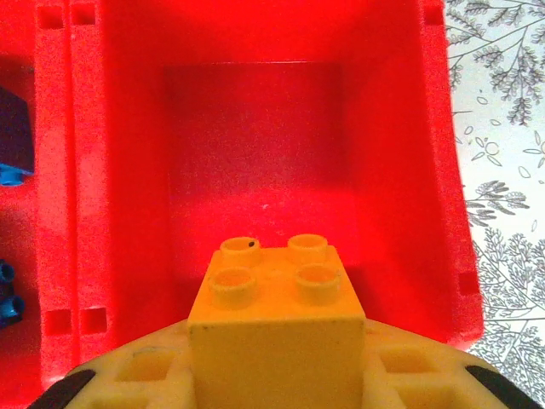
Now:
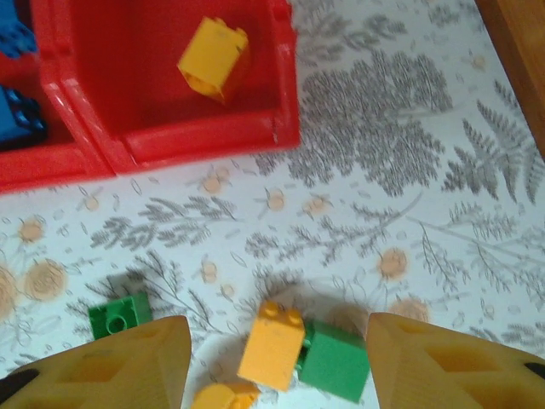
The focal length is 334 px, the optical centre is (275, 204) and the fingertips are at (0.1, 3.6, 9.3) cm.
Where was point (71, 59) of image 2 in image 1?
[101, 337]
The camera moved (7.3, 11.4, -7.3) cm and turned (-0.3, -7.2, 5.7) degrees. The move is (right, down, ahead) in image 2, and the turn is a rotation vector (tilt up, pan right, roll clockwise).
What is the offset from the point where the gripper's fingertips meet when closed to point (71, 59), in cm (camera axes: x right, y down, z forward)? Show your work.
Same point in image 1: (101, 337)
Lens distortion: small
Corrected for the turn = (101, 337) rotated by (0.3, 7.2, -5.7) degrees = (164, 342)
Shift in y = 342 - 59 = 283 px
Pixels from centre = 342 - 204 = 138 px
Depth = (focal length · move down - pixels from centre · move ahead) / shift = (334 · 11.4 - 138 · (-7.3)) / 283 = (3807.6 - (-1007.4)) / 283 = 4815 / 283 = 17.0 cm
Right of the camera ≈ -10.5 cm
Down from the camera ≈ -7.5 cm
From the fingertips = (right, down, depth) - fingertips = (-10.5, -7.5, 17.0) - (0.1, 3.6, 9.3) = (-10.6, -11.1, 7.7) cm
Would the fingertips close on that exact spot? no
